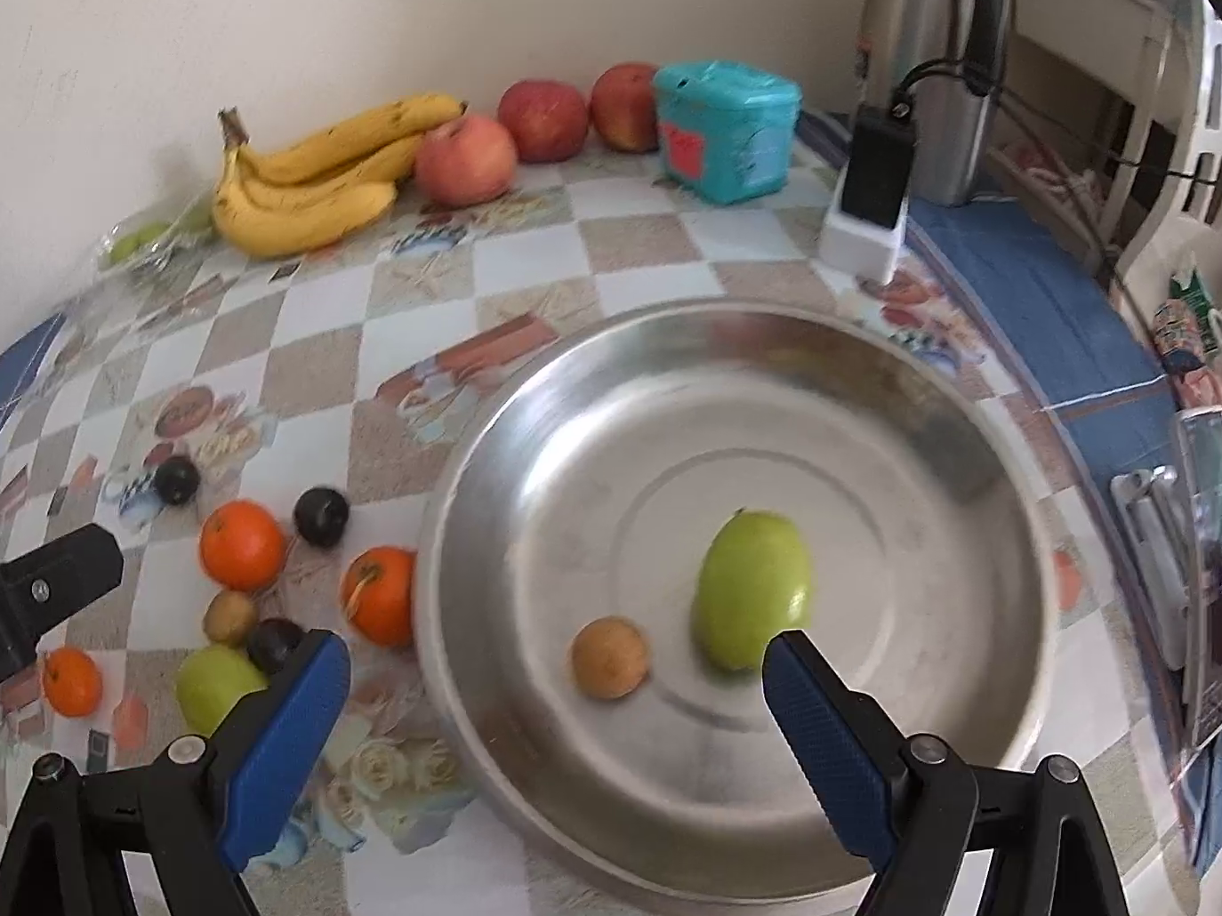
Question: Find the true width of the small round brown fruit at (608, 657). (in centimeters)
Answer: 2.6

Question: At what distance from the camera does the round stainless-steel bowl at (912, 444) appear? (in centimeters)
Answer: 19.7

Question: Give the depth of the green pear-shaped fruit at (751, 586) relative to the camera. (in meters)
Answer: 0.152

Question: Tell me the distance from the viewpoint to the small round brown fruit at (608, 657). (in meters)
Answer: 0.162

